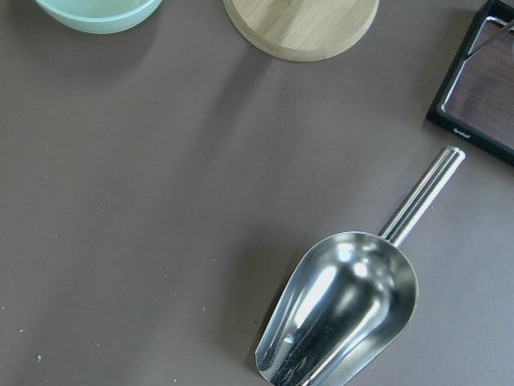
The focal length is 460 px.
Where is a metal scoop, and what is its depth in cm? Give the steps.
Pixel: (348, 298)
Opposite edges: (334, 235), (412, 313)
Size in the image = sqrt((412 - 334)^2 + (313 - 235)^2) = 110 px
Real size ≈ 8.6 cm
Distance = focal length * real size / size in the image = 460 * 8.6 / 110 = 36.0 cm
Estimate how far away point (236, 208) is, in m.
0.41
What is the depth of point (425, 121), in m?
0.43
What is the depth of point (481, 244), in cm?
41.8
